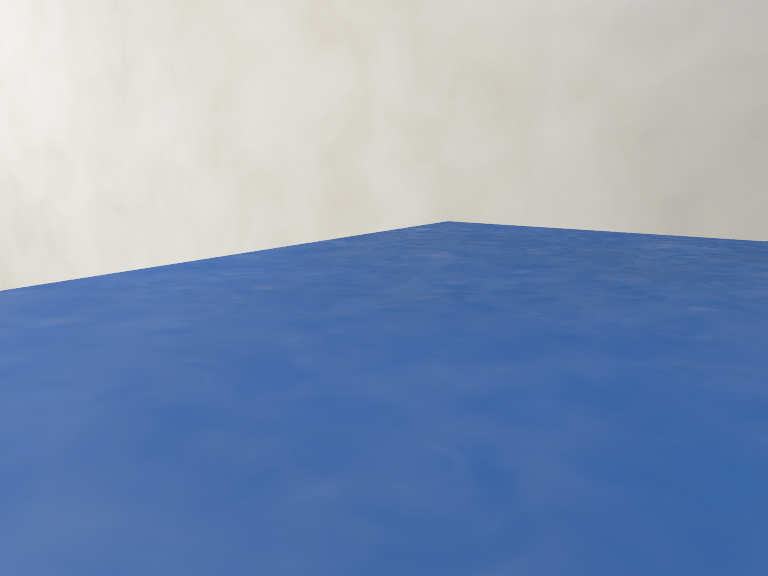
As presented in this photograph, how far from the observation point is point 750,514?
15.0 centimetres

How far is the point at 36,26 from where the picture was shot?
9.516 ft

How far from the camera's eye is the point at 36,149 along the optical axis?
121.55 inches

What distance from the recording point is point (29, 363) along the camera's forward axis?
10.30 inches

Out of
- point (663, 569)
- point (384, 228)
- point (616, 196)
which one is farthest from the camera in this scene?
point (384, 228)

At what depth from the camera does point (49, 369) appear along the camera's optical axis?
0.833 ft

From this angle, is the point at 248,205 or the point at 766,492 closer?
the point at 766,492

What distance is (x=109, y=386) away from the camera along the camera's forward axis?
9.25 inches

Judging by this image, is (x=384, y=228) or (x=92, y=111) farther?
(x=92, y=111)

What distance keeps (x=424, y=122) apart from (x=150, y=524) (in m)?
1.738

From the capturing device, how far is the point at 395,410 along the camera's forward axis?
21.3 cm

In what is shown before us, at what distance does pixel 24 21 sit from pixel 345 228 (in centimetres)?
215.6

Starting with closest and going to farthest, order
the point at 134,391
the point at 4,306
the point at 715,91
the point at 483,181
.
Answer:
the point at 134,391 → the point at 4,306 → the point at 715,91 → the point at 483,181

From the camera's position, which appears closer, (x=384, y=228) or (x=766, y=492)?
(x=766, y=492)

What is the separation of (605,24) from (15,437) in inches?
62.16

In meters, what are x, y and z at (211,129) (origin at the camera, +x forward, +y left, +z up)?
(2.318, 0.654, 0.601)

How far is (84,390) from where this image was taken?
9.09 inches

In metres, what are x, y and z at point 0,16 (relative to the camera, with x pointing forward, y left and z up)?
(3.076, 1.930, 1.366)

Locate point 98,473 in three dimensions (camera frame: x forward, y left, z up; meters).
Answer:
(0.169, 0.079, -0.051)

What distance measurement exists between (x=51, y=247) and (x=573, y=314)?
132.44 inches

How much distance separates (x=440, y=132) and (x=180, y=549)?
5.634 ft

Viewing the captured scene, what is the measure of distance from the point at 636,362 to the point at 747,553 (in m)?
0.135

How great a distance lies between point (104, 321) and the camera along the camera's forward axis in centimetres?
33.0
